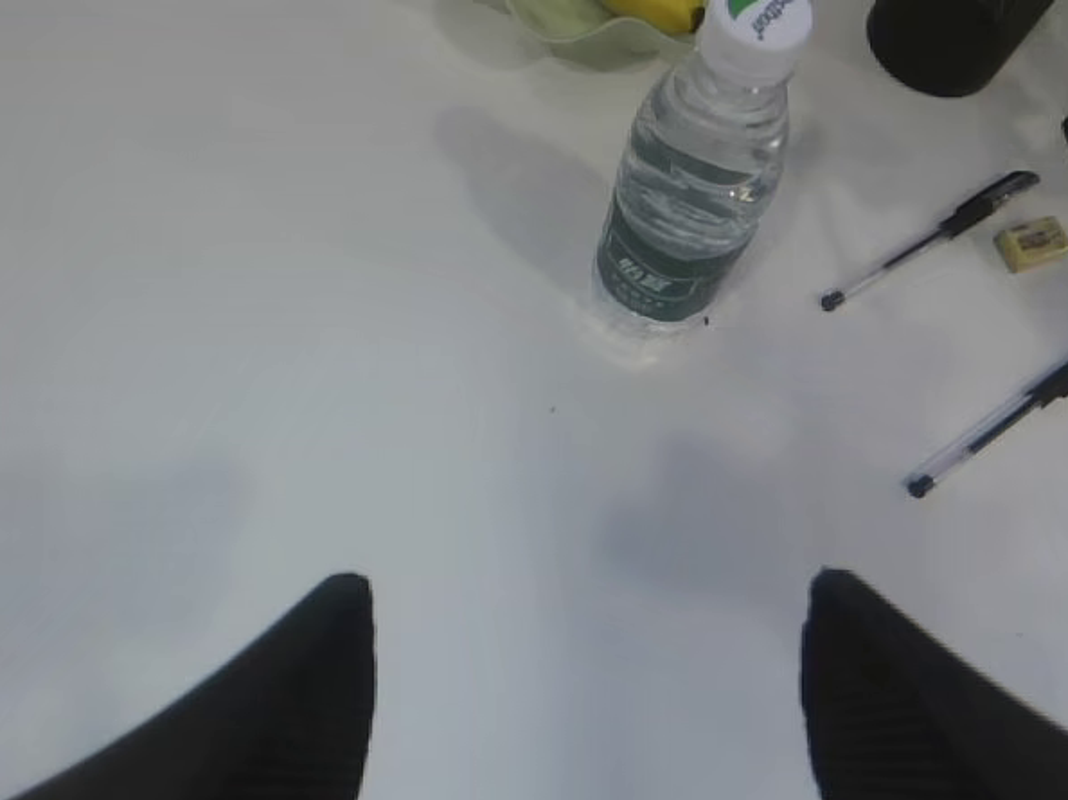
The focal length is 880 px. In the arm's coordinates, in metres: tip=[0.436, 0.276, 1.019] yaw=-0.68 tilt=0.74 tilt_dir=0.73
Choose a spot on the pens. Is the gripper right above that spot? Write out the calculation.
Pens: at (932, 241)
Where the gripper would land: (485, 697)
Offset right in the picture: about 0.218 m
Offset up in the picture: about 0.227 m
Picture right, in the arm's axes = (cos(yaw), sin(yaw)) = (cos(-0.68), sin(-0.68)) = (0.778, -0.629)
Picture up, in the arm's axes = (-sin(yaw), cos(yaw)) = (0.629, 0.778)
Move = offset right * picture right + offset up * picture up = 0.218 * (0.778, -0.629) + 0.227 * (0.629, 0.778) = (0.312, 0.039) m
Goal = tip + move = (0.436, 0.276) + (0.312, 0.039) = (0.748, 0.315) m
Length of the move = sqrt(0.312^2 + 0.039^2) = 0.314 m
Lined up (within 0.02 m)? 0.314 >= 0.02, so no
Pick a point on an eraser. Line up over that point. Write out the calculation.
Eraser: at (1031, 243)
Where the gripper would land: (485, 697)
Offset right in the picture: about 0.267 m
Offset up in the picture: about 0.226 m
Picture right, in the arm's axes = (cos(yaw), sin(yaw)) = (cos(-0.68), sin(-0.68)) = (0.778, -0.629)
Picture up, in the arm's axes = (-sin(yaw), cos(yaw)) = (0.629, 0.778)
Move = offset right * picture right + offset up * picture up = 0.267 * (0.778, -0.629) + 0.226 * (0.629, 0.778) = (0.350, 0.008) m
Goal = tip + move = (0.436, 0.276) + (0.350, 0.008) = (0.786, 0.284) m
Length of the move = sqrt(0.350^2 + 0.008^2) = 0.350 m
Lined up before moving (within 0.02 m)? 0.350 >= 0.02, so no
